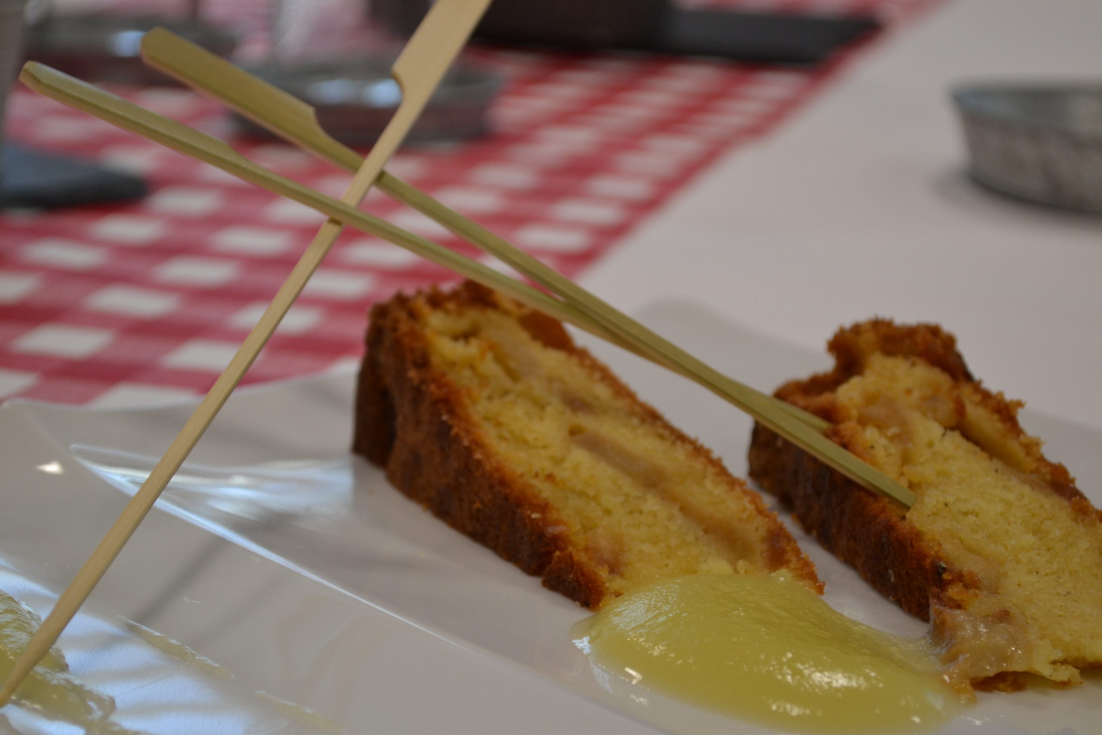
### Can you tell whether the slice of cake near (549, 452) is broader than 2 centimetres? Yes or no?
Yes

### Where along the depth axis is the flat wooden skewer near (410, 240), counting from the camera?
26.0 centimetres

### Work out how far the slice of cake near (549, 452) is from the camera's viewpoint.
28.9 centimetres

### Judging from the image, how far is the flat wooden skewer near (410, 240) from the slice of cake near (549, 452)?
4.9 centimetres

